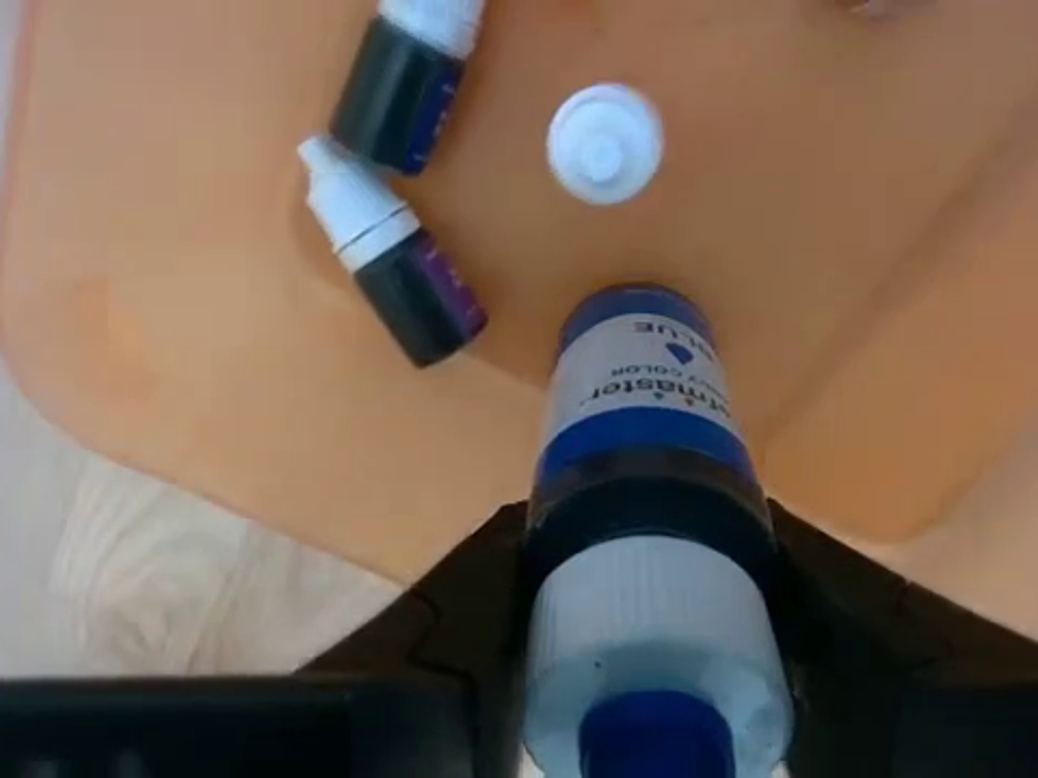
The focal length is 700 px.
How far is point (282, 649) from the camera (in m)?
0.21
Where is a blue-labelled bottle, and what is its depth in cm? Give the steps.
Position in the image: (388, 76)
Edges: (358, 56), (455, 92)
Size in the image = sqrt((455 - 358)**2 + (92 - 56)**2) = 103 px
True size ~ 1.8 cm
Distance from the camera = focal length * true size / size in the image = 700 * 1.8 / 103 = 12.2 cm
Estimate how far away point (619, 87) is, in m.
0.13
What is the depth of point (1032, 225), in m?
0.14
